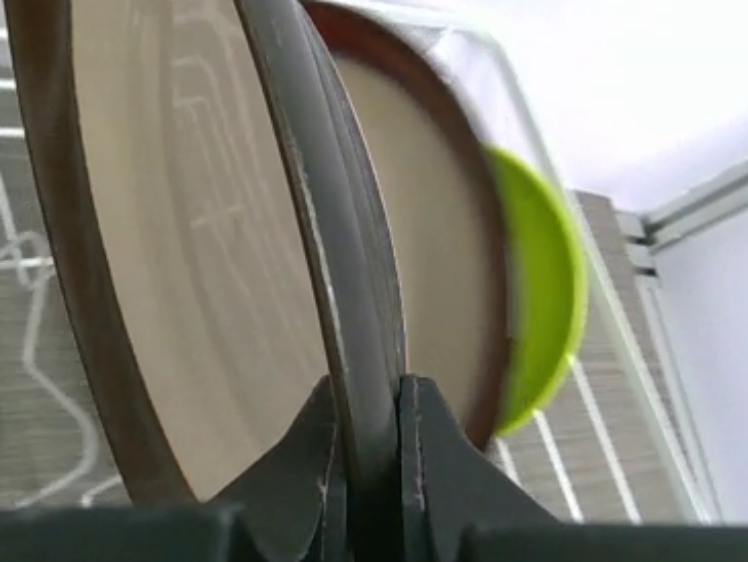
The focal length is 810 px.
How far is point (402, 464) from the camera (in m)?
0.11
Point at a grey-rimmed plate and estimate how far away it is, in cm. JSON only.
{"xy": [169, 195], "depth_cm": 21.8}
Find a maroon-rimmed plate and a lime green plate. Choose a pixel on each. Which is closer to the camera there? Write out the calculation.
Maroon-rimmed plate: pixel (435, 226), depth: about 23.7 cm
Lime green plate: pixel (544, 288), depth: about 34.8 cm
Depths: 23.7 < 34.8
Closer: maroon-rimmed plate
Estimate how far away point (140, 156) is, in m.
0.22
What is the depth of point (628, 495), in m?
0.54
